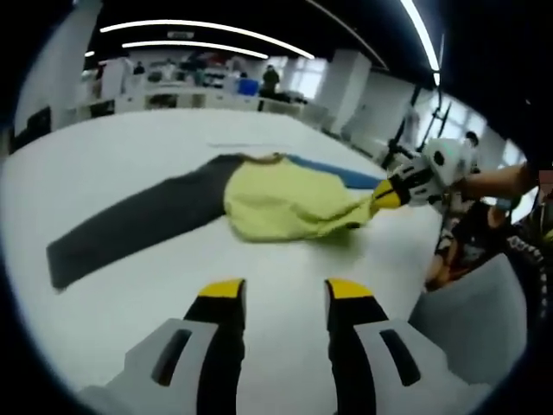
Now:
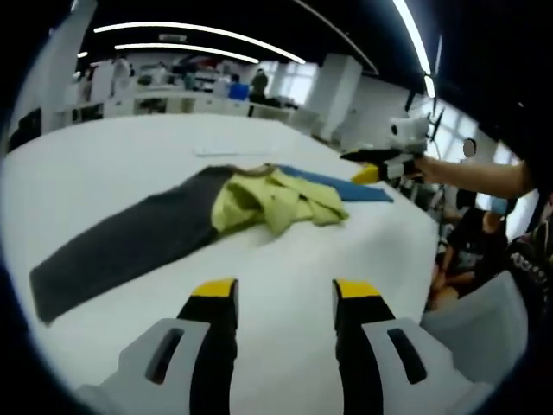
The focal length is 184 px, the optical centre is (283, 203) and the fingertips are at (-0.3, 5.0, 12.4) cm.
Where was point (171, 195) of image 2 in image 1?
[187, 179]
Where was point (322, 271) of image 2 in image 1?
[326, 263]
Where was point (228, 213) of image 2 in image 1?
[238, 197]
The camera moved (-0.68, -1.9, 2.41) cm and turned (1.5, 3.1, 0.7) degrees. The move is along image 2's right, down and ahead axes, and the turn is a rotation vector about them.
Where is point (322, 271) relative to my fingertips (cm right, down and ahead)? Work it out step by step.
Match in image 1: (326, 263)
Lens distortion: too large to triangulate
Depth by eye ≈ 23.8 cm
Right of the camera ≈ 5.4 cm
Down from the camera ≈ 9.4 cm
From the fingertips = (right, down, depth) − fingertips = (5.4, 9.4, 23.8) − (-0.3, 5.0, 12.4) = (5.7, 4.4, 11.4) cm
Between the fingers? no
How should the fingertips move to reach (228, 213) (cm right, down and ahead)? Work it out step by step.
Match in image 1: (238, 197)
Lens distortion: too large to triangulate
Depth by eye ≈ 24.4 cm
Right of the camera ≈ -7.6 cm
Down from the camera ≈ 1.4 cm
From the fingertips = (right, down, depth) − fingertips = (-7.6, 1.4, 24.4) − (-0.3, 5.0, 12.4) = (-7.3, -3.6, 12.0) cm
Between the fingers? no
